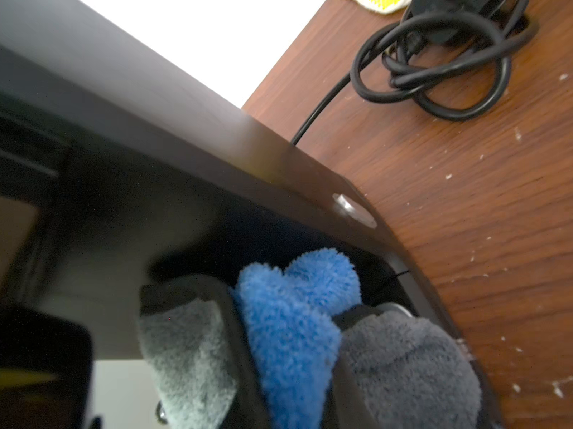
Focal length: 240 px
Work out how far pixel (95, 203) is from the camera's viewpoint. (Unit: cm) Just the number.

6.0

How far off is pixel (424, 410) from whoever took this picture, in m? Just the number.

0.081

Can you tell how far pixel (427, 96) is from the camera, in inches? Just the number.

6.2

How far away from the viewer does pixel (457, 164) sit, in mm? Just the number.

142

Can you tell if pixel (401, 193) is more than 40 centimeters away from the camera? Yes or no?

No

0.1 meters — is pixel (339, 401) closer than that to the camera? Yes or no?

Yes

